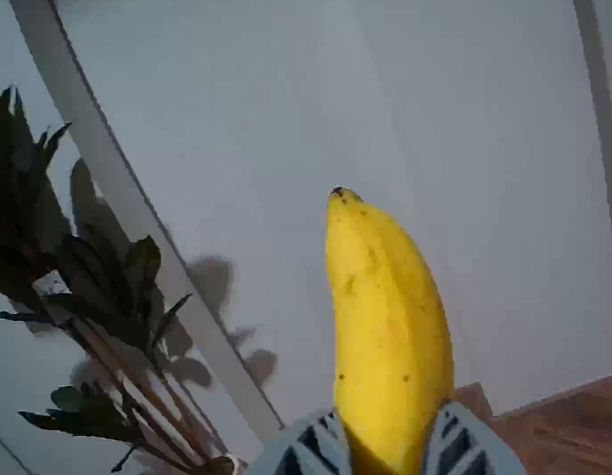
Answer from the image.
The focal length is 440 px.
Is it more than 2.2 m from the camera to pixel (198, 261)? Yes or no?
no
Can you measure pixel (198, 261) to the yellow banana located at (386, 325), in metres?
~1.41 m
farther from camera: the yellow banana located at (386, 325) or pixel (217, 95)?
pixel (217, 95)
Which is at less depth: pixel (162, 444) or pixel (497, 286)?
pixel (497, 286)
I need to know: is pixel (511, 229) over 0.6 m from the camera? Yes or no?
yes
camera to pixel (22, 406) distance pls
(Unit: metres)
~1.74 m
